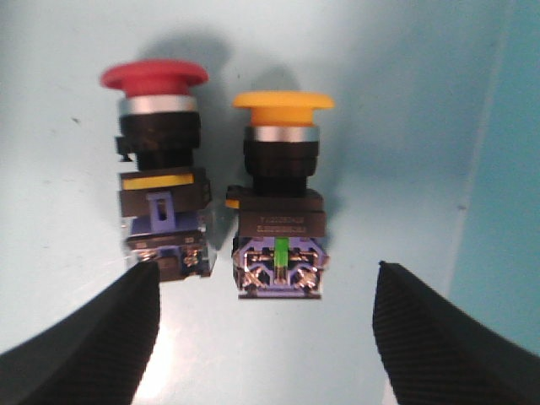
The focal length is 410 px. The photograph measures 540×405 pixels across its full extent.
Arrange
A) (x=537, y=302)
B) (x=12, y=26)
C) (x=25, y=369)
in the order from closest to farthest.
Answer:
(x=25, y=369) < (x=537, y=302) < (x=12, y=26)

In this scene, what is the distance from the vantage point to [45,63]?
0.176 metres

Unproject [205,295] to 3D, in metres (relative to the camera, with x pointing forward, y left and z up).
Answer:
(0.197, 0.029, -0.049)

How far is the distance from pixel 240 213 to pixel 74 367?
99 millimetres

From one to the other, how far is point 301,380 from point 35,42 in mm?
194

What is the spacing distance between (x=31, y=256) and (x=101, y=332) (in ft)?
0.428

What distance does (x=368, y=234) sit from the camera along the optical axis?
19.9cm

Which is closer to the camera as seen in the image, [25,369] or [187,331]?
[25,369]

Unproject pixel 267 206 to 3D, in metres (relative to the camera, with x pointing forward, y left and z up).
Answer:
(0.160, 0.000, -0.005)

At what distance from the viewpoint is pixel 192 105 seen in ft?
0.517

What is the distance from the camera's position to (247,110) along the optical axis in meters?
0.188

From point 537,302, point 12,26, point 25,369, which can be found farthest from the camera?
point 12,26

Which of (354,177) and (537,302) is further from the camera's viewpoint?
(354,177)

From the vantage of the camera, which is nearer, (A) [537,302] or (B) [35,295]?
(A) [537,302]

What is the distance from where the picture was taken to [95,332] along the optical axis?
0.078 meters

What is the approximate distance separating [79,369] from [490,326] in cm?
15.2

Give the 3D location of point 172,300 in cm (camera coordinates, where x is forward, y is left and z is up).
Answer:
(19.6, 4.4, -5.1)

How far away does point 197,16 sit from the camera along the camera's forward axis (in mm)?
180

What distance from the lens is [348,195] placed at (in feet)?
0.644

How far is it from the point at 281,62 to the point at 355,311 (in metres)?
0.123

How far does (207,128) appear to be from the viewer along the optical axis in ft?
0.616

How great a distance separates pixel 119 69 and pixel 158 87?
0.048 feet

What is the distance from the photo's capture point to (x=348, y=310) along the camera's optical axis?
0.203 meters
